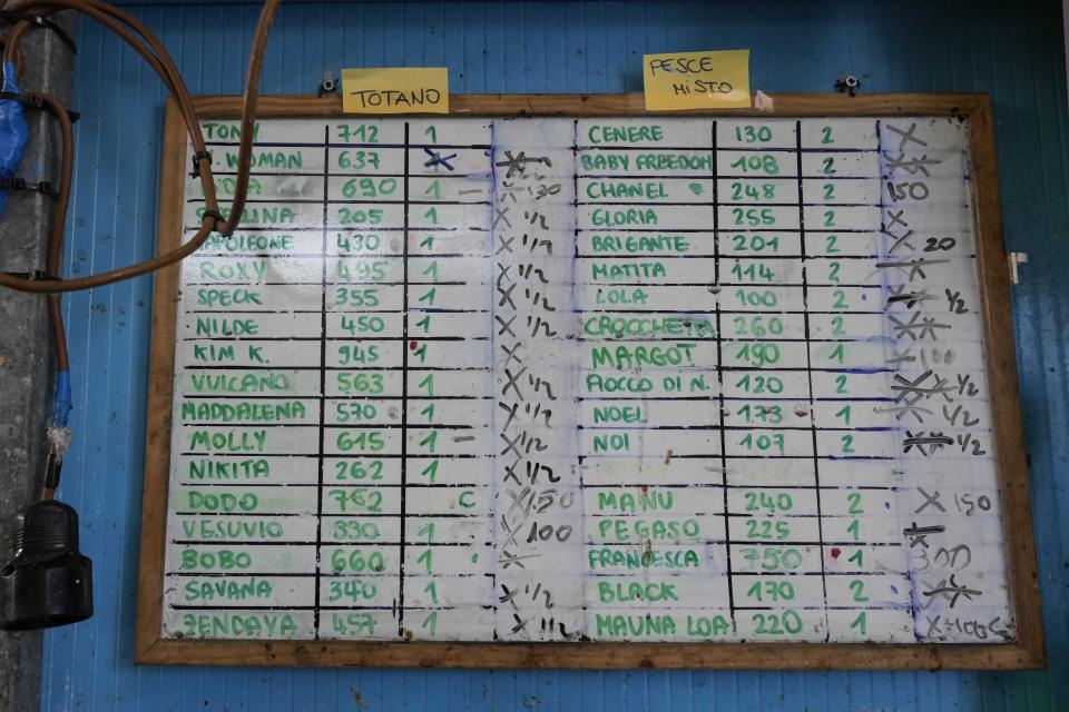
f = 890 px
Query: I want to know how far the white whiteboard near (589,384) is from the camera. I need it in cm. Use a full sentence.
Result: The white whiteboard near (589,384) lies at roughly 63.5 cm from the camera.
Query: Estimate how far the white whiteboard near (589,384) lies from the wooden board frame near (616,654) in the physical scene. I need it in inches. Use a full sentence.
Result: A string stretched from the wooden board frame near (616,654) to the white whiteboard near (589,384) would measure 7.3 in.
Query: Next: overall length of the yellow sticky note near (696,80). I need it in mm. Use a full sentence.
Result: The longest measurement of the yellow sticky note near (696,80) is around 77 mm.
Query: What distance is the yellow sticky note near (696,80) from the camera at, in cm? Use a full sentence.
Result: The yellow sticky note near (696,80) has a depth from the camera of 65.4 cm.
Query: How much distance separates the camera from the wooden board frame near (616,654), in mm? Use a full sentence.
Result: In camera coordinates, the wooden board frame near (616,654) has a depth of 611 mm.
